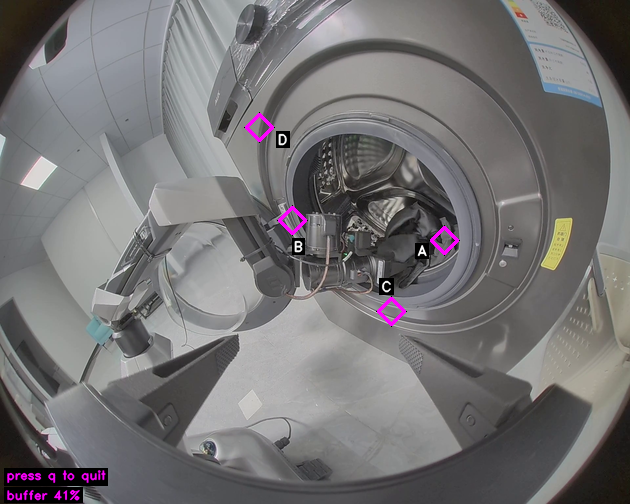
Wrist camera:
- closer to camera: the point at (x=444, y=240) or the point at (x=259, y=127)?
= point at (x=259, y=127)
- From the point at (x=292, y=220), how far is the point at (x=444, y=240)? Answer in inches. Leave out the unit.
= 12.3
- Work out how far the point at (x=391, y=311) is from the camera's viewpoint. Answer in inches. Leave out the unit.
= 12.6
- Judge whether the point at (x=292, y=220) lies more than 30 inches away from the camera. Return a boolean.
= false
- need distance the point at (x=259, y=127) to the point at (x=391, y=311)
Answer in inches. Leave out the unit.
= 16.3
